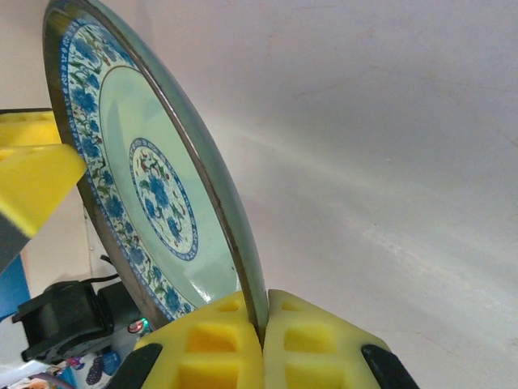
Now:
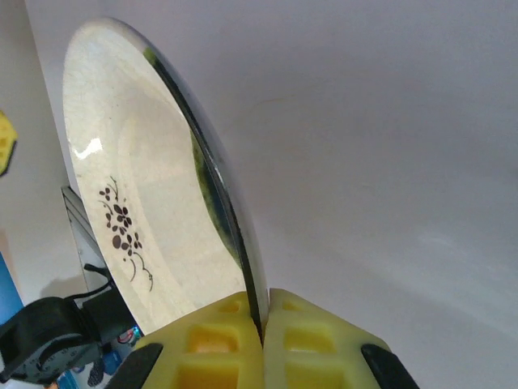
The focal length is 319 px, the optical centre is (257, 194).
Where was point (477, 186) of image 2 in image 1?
[481, 151]
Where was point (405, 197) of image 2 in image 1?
[421, 165]
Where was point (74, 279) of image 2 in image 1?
[82, 275]
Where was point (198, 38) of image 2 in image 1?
[244, 39]
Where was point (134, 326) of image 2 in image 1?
[144, 317]
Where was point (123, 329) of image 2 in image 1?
[135, 317]
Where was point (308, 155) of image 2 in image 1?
[338, 135]
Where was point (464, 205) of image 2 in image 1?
[471, 167]
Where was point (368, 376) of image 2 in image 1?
on the gripper
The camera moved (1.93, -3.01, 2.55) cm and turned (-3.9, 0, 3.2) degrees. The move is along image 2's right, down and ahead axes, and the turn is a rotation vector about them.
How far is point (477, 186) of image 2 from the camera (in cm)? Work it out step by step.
Same point in image 1: (481, 151)
Lens distortion: small
With the camera's turn undone = (481, 151) rotated by (3.9, 0, -3.2) degrees = (481, 116)
Shift in y = 116 − 186 = -70 px
Pixels from centre = 116 − 194 = -78 px
Depth = (focal length × move down − pixels from centre × move ahead) / shift = (319 × (-3.01) − (-78) × 2.55) / (-70) = (-960.19 − (-198.9)) / (-70) = -761.29 / (-70) = 10.9 cm
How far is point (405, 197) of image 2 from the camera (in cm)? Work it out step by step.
Same point in image 1: (421, 165)
Lens distortion: small
With the camera's turn undone = (421, 165) rotated by (3.9, 0, -3.2) degrees = (420, 134)
Shift in y = 134 − 197 = -63 px
Pixels from centre = 134 − 194 = -60 px
Depth = (focal length × move down − pixels from centre × move ahead) / shift = (319 × (-3.01) − (-60) × 2.55) / (-63) = (-960.19 − (-153)) / (-63) = -807.19 / (-63) = 12.8 cm
